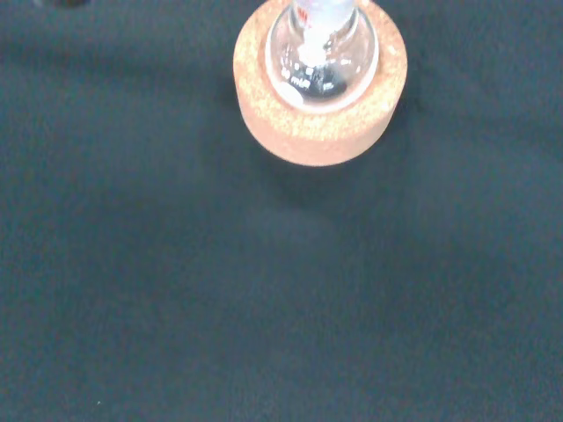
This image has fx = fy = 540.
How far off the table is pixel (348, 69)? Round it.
4 centimetres
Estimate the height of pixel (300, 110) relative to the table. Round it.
3 centimetres
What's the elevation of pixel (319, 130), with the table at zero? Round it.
3 centimetres
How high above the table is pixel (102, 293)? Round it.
0 centimetres
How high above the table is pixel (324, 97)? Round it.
3 centimetres
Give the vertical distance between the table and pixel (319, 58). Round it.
5 centimetres
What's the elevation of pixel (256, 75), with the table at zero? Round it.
3 centimetres
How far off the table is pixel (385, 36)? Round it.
3 centimetres
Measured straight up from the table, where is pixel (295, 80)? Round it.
4 centimetres
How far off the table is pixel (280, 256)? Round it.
0 centimetres
